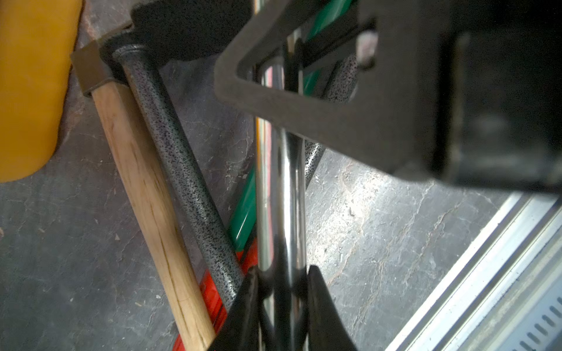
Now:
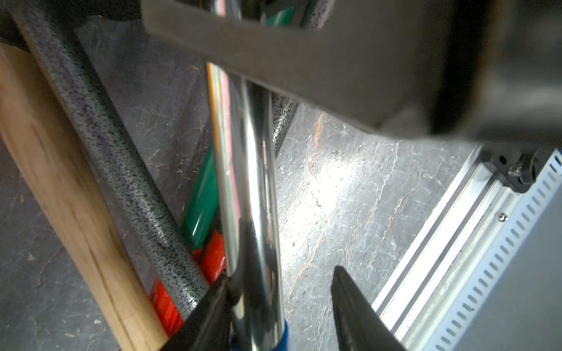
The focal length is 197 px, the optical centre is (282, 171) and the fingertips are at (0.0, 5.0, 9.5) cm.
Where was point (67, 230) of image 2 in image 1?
[146, 222]
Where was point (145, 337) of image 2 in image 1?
[195, 320]
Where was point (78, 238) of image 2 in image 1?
[153, 229]
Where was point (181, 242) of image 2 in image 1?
[228, 244]
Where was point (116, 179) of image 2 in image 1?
[183, 189]
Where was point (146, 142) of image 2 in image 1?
[203, 151]
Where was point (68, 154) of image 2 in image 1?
[151, 166]
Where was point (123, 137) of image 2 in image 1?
[189, 155]
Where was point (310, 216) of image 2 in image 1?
[343, 225]
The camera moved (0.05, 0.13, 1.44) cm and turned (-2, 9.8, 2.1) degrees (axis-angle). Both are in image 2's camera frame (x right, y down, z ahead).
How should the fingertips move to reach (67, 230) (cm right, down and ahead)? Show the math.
Match in image 1: (146, 222)
Lens distortion: small
Without the rotation = (146, 222) rotated by (2, -9.8, -2.1) degrees = (93, 228)
Disparity in x = 93 − 67 = 26 px
Pixels from centre = 93 − 282 = -189 px
Depth = (focal length × move right − pixels from centre × move ahead) ÷ disparity = (197 × 0.05 − (-189) × 1.44) ÷ 26 = (9.85 − (-272.16)) ÷ 26 = 282.01 ÷ 26 = 10.8 cm
Right of the camera ≈ -11.9 cm
Down from the camera ≈ 3.0 cm
Offset = (right, down, depth) − fingertips = (-11.9, 3.0, 10.8) − (0.0, 5.0, 9.5) = (-11.9, -2.0, 1.3) cm
If I closed now, would that point be between the fingertips? no
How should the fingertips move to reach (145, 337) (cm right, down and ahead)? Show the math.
Match in image 1: (195, 320)
Lens distortion: small
Without the rotation = (195, 320) rotated by (2, -9.8, -2.1) degrees = (160, 327)
Disparity in x = 160 − 145 = 15 px
Pixels from centre = 160 − 282 = -122 px
Depth = (focal length × move right − pixels from centre × move ahead) ÷ disparity = (197 × 0.05 − (-122) × 1.44) ÷ 15 = (9.85 − (-175.68)) ÷ 15 = 185.53 ÷ 15 = 12.4 cm
Right of the camera ≈ -8.7 cm
Down from the camera ≈ 9.8 cm
Offset = (right, down, depth) − fingertips = (-8.7, 9.8, 12.4) − (0.0, 5.0, 9.5) = (-8.7, 4.8, 2.9) cm
If I closed now, would that point be between the fingertips? no
